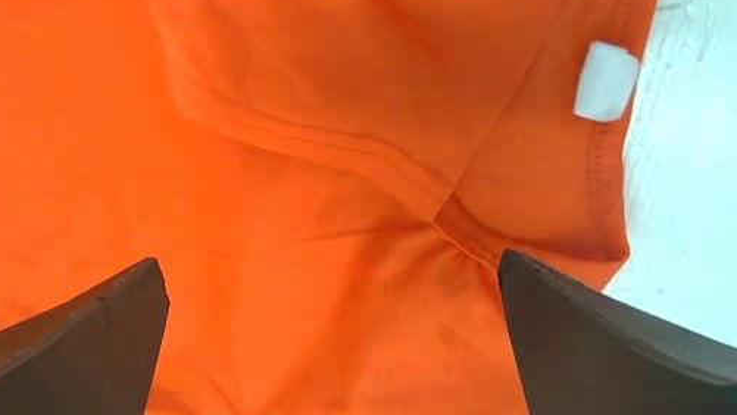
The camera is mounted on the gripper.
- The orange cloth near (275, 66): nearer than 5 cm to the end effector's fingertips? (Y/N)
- N
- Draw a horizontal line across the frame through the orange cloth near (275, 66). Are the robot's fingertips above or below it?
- below
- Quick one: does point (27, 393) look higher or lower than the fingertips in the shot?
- lower
